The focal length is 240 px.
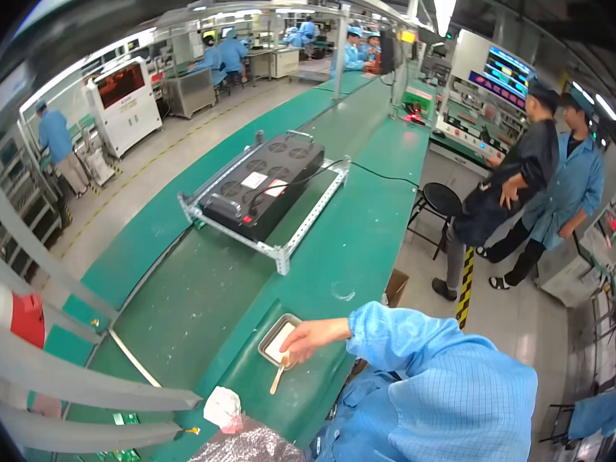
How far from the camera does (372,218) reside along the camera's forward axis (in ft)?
2.918

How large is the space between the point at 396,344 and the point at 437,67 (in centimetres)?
338.7

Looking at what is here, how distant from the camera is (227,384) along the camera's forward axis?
51.5 cm

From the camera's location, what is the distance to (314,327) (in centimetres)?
39.6

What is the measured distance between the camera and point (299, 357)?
1.427ft

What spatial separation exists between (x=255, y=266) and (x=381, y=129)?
1.284 metres

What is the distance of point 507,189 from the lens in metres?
0.786

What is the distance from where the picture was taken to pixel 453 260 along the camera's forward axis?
4.072 feet

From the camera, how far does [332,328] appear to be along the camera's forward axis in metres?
0.385

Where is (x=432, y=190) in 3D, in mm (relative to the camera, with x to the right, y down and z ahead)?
(866, -293, 1464)

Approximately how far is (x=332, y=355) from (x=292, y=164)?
64.1 cm

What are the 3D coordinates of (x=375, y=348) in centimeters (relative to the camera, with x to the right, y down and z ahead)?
(11.6, 20.3, 35.9)

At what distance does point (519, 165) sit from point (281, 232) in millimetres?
1026

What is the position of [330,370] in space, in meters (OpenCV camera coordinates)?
(0.057, 0.367, 0.543)

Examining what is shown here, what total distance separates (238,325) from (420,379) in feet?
1.875

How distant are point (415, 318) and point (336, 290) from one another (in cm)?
36.1

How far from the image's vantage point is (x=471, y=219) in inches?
41.81

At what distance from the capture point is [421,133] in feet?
4.720
